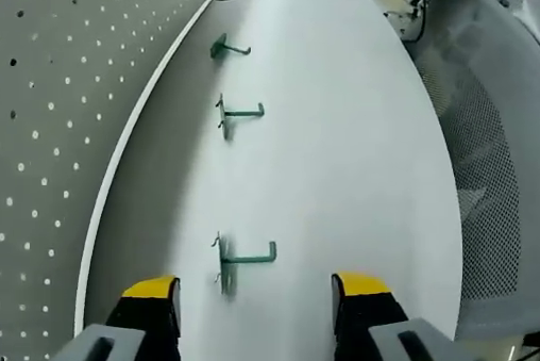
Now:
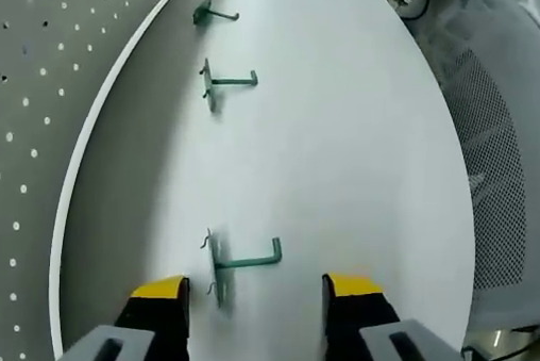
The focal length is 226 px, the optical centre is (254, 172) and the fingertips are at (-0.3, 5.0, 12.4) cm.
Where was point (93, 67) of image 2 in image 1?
[124, 97]
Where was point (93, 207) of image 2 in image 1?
[123, 214]
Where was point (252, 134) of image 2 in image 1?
[259, 157]
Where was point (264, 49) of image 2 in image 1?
[272, 82]
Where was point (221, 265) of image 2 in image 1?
[227, 261]
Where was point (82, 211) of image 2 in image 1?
[115, 214]
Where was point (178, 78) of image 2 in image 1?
[197, 107]
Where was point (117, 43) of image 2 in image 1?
[144, 74]
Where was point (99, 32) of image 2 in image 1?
[129, 65]
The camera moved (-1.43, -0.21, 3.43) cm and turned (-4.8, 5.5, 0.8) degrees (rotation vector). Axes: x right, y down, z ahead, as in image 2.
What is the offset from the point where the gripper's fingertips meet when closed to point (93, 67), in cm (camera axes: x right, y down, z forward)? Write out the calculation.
Same point in image 1: (124, 97)
Lens distortion: too large to triangulate
Depth ≈ 14.6 cm
Right of the camera ≈ -14.4 cm
Down from the camera ≈ -9.3 cm
From the fingertips = (right, down, depth) - fingertips = (-14.4, -9.3, 14.6) - (-0.3, 5.0, 12.4) = (-14.1, -14.3, 2.2) cm
Between the fingers? no
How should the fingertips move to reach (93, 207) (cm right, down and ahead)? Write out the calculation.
Same point in image 1: (123, 214)
Lens distortion: too large to triangulate
Depth ≈ 13.6 cm
Right of the camera ≈ -12.1 cm
Down from the camera ≈ 2.6 cm
From the fingertips = (right, down, depth) - fingertips = (-12.1, 2.6, 13.6) - (-0.3, 5.0, 12.4) = (-11.8, -2.4, 1.2) cm
Between the fingers? no
